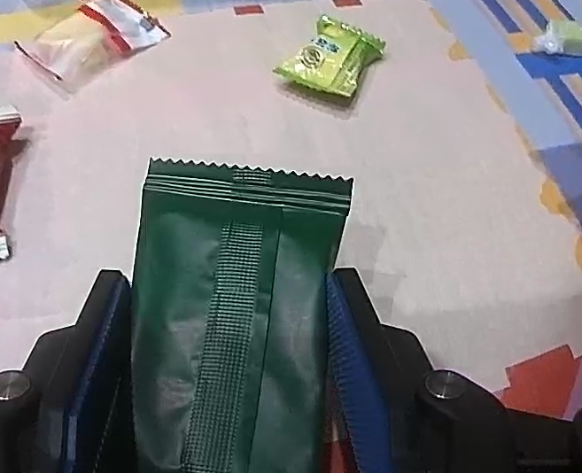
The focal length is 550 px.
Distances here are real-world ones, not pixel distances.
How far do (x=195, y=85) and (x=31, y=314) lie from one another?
112 millimetres

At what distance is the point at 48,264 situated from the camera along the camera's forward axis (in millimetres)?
165

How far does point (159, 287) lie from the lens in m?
0.119

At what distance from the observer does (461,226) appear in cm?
18.4

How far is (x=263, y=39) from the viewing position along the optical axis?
0.231 metres

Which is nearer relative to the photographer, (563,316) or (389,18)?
(563,316)

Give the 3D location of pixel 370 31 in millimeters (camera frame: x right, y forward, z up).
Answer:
(39, 239, 94)

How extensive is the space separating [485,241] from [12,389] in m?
0.155

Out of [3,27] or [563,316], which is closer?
[563,316]

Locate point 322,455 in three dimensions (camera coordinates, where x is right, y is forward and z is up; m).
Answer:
(0.007, 0.107, -0.046)

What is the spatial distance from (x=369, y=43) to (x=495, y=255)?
0.342ft

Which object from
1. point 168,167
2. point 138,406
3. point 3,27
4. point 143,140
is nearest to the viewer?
point 138,406

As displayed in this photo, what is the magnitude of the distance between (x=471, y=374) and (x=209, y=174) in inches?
3.85

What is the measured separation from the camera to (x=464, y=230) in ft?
0.602

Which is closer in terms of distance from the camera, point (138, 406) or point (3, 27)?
point (138, 406)

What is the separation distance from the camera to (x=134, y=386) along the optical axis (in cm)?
10.7

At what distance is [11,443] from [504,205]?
17.5 cm

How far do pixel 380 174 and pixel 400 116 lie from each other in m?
0.031

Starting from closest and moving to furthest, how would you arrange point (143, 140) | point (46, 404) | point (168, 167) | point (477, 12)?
point (46, 404)
point (168, 167)
point (143, 140)
point (477, 12)

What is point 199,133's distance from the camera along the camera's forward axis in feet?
0.653

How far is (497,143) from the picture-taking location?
20.6 centimetres

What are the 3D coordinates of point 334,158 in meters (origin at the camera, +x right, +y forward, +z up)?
(0.016, 0.197, 0.028)

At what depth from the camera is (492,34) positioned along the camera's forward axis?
245 mm
